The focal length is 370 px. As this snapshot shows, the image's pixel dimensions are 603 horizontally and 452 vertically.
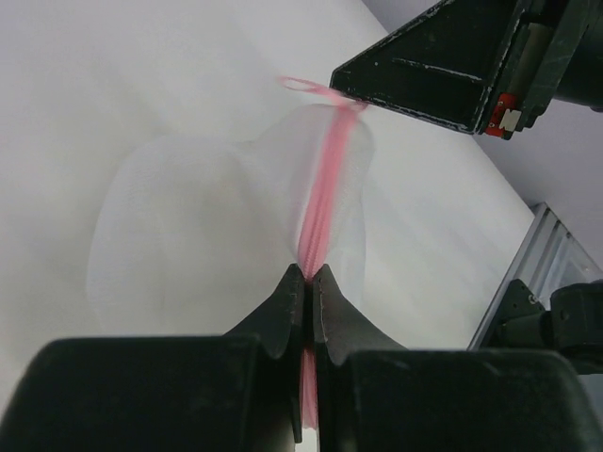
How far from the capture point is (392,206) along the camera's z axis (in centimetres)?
47.8

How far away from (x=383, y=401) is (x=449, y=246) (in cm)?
51.1

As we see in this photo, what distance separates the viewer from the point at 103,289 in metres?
0.270

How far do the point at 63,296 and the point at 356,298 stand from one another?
26.5 centimetres

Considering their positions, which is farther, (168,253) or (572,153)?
(572,153)

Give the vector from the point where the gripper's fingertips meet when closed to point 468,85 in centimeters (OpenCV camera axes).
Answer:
(7.7, -8.7, 2.6)

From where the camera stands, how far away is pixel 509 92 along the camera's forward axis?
6.61 inches

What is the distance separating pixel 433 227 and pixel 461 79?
0.348 metres

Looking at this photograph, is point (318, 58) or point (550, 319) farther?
point (318, 58)

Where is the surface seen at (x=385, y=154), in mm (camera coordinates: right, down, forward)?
(110, -99, 508)

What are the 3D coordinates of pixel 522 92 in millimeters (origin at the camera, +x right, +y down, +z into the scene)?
(98, -61, 166)

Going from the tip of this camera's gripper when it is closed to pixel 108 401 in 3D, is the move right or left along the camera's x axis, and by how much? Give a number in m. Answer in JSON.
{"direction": "left", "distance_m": 0.018}

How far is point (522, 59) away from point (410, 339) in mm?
324

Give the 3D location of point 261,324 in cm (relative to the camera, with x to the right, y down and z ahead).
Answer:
(-1.0, 2.3, 8.6)

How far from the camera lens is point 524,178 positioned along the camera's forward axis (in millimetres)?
660

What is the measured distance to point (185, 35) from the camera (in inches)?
16.56

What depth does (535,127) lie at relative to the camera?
602 millimetres

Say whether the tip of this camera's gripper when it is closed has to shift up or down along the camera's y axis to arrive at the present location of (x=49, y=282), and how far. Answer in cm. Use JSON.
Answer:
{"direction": "down", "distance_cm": 2.3}

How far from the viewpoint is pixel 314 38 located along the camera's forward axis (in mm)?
529

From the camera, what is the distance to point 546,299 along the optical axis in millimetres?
559

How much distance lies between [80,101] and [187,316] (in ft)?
0.746

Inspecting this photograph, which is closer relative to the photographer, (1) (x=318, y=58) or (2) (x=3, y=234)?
(2) (x=3, y=234)

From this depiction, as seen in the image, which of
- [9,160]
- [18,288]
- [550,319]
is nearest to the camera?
[18,288]

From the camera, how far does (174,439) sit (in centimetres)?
2.9

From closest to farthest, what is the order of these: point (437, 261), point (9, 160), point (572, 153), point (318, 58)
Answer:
point (9, 160) < point (437, 261) < point (318, 58) < point (572, 153)

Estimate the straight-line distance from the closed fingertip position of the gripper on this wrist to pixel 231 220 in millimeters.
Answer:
175

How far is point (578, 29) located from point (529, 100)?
2.9 centimetres
